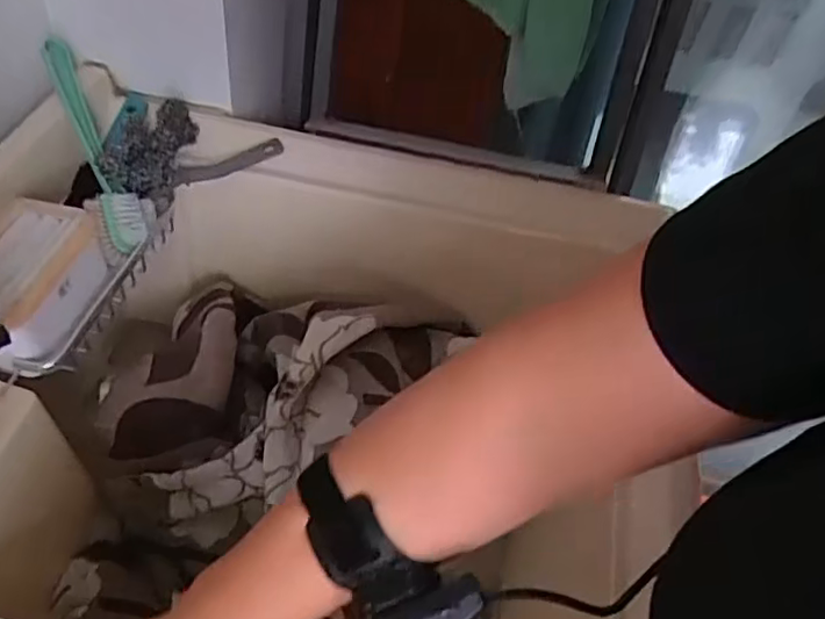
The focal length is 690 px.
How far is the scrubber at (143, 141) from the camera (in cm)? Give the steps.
Edge pixels: (141, 97), (141, 198)
Actual size parallel to the image plane ~ 9.1 cm
Size in pixels = 198 - 97 = 101 px
Depth = focal length * actual size / size in pixels = 690 * 9.1 / 101 = 62.2 cm
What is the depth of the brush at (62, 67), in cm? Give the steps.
Edge pixels: (57, 36), (136, 253)
Actual size parallel to the image plane ~ 20.3 cm
Size in pixels = sqrt((136 - 57)**2 + (253 - 36)**2) = 231 px
Depth = focal length * actual size / size in pixels = 690 * 20.3 / 231 = 60.6 cm
